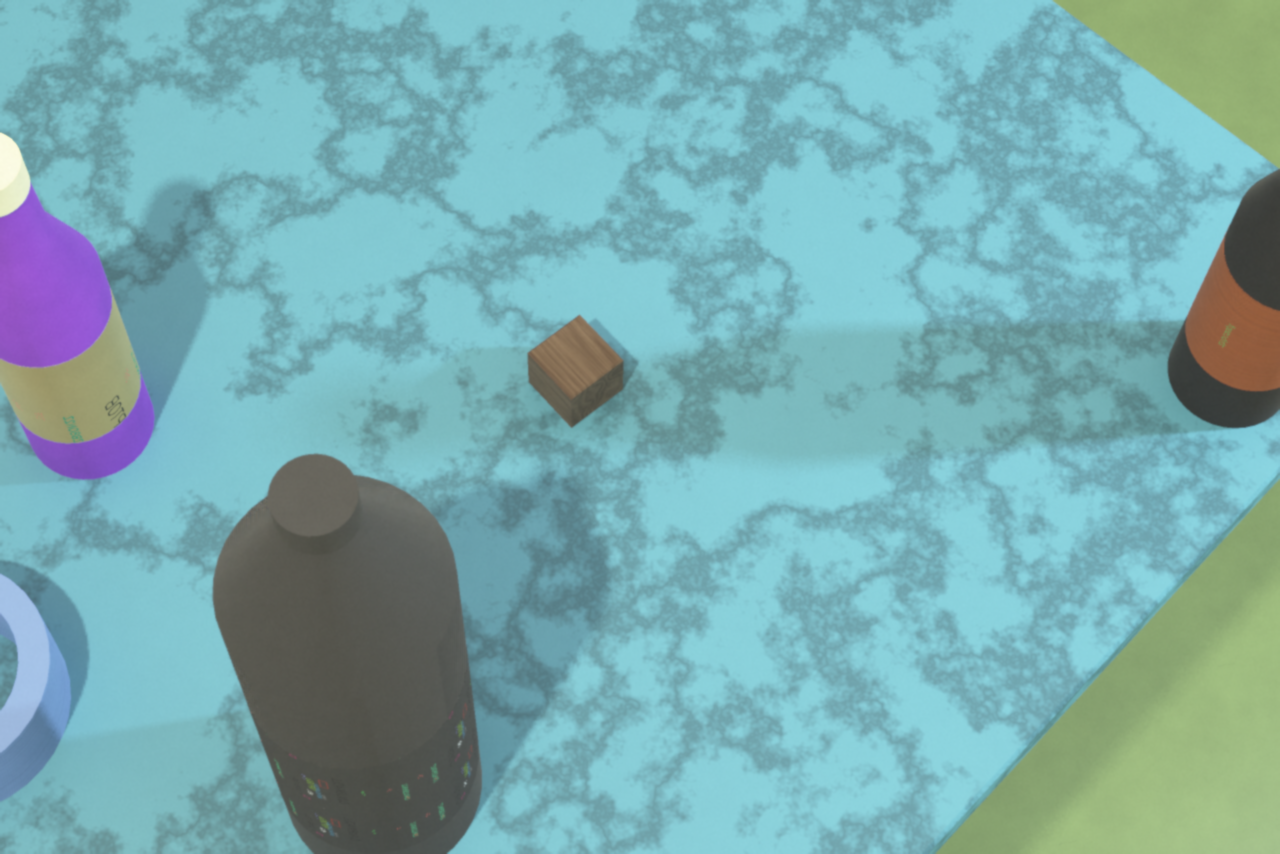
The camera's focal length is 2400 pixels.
Please tell me the depth of the bottle at pixel (353, 660) as seen from the camera. Answer in inches. A rough figure will do. 33
What is the distance between the camera and the block at pixel (575, 371)? Answer in inches. A rough figure will do. 44
Where along the depth axis is pixel (764, 750), counting from the camera? Answer in inches. A rough figure will do. 43
Tell me the distance from the viewpoint to pixel (336, 623). Answer in inches. A rough figure will do. 32
i need the depth for pixel (1058, 13)
Answer in inches. A rough figure will do. 50
More than 32 in between the camera and pixel (243, 716)? yes
